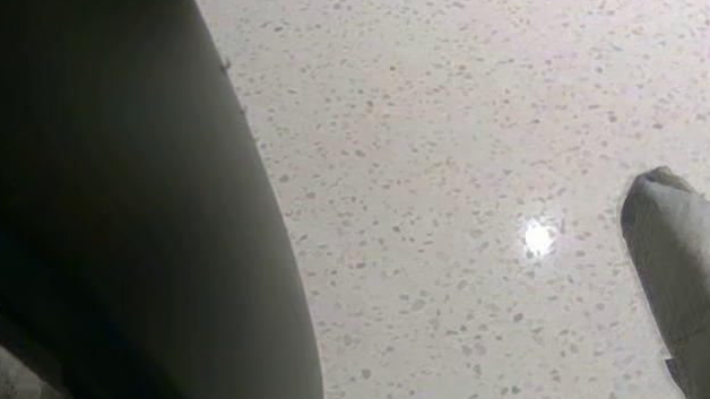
- range to the point at (326, 319): 0.26 meters
- measured depth of the point at (408, 311): 0.26 meters
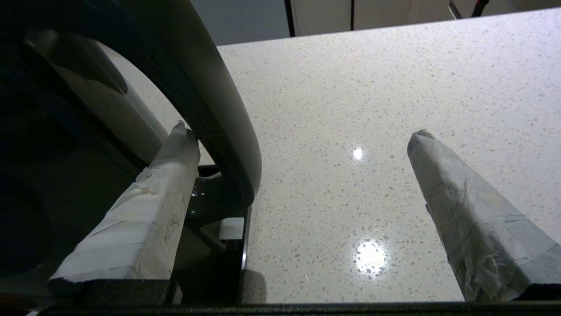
- range to the point at (249, 17): 1.44 meters
- measured depth of the point at (337, 200): 0.27 meters
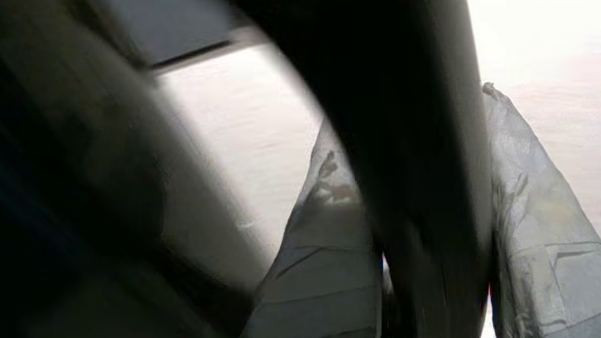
- range to the point at (556, 125): 0.33 meters
- measured depth of the point at (277, 181): 0.38 meters
